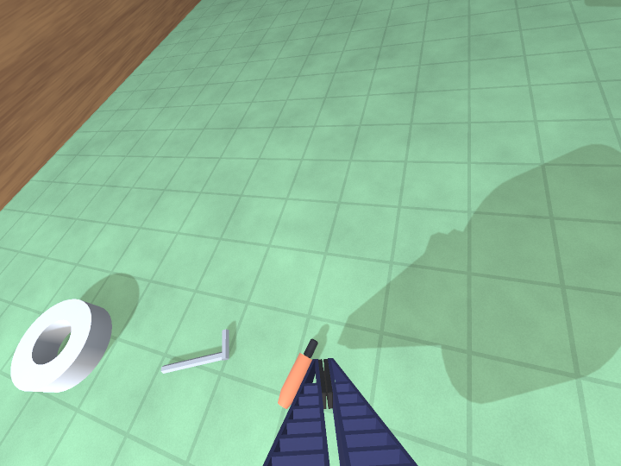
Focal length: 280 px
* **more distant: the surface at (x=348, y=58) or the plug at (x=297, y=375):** surface at (x=348, y=58)
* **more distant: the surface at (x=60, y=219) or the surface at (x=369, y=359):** surface at (x=60, y=219)
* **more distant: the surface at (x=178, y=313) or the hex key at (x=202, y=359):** surface at (x=178, y=313)
